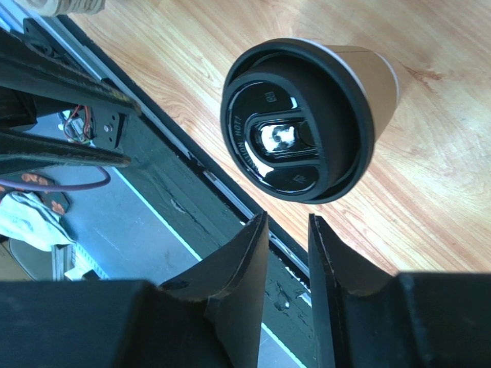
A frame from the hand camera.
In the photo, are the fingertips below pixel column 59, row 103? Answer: yes
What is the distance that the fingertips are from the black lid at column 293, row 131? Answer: 4.2 cm
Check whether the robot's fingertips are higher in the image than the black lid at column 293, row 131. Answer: no
